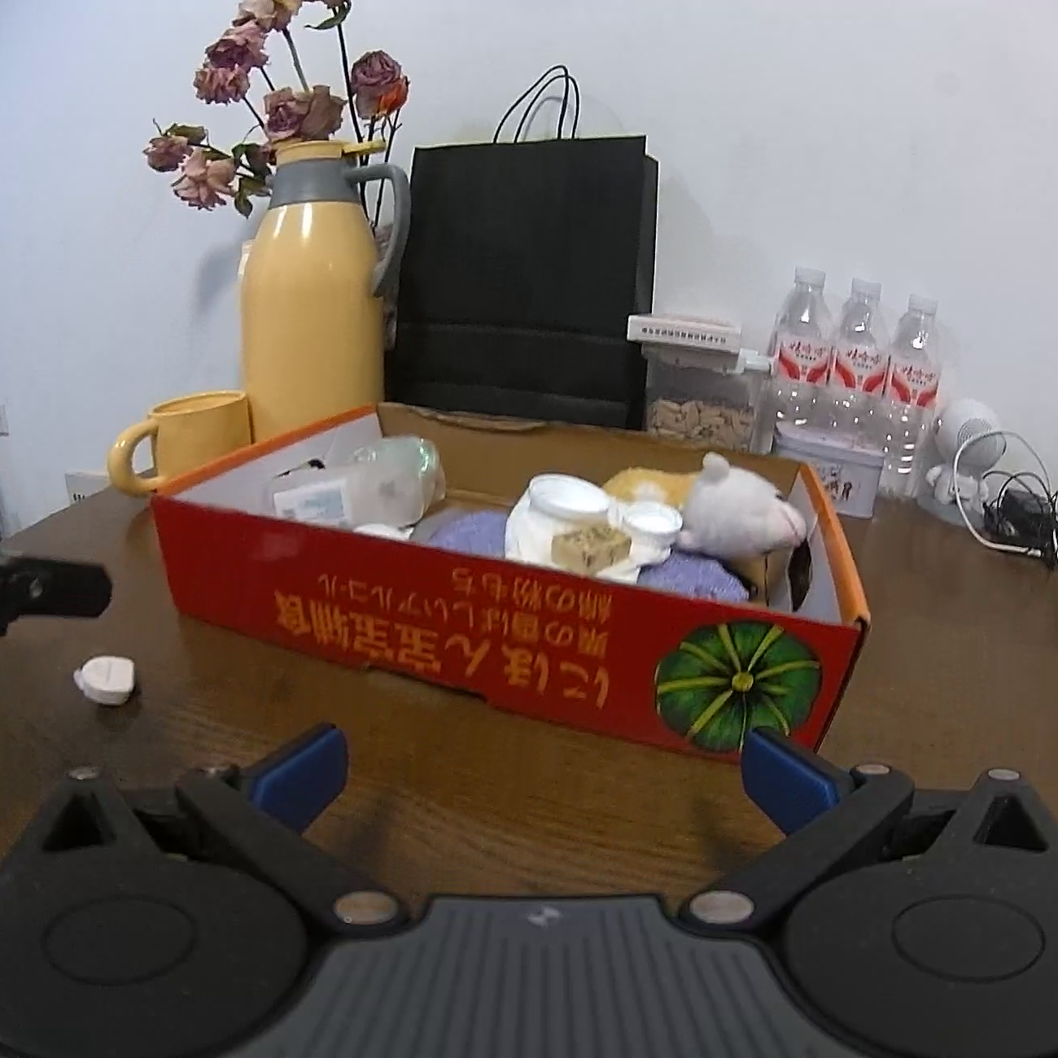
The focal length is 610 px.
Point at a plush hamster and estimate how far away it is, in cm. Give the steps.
Location: (737, 516)
Edge pixels: (686, 549), (729, 464)
Size in pixels = sqrt((729 - 686)^2 + (549 - 464)^2) = 95 px
Real size: about 4.8 cm
Depth = focal length * real size / size in pixels = 610 * 4.8 / 95 = 30.8 cm
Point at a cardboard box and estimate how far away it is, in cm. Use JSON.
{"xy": [633, 662], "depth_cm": 21.1}
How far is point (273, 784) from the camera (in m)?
0.098
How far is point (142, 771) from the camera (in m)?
0.188
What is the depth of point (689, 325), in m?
0.461
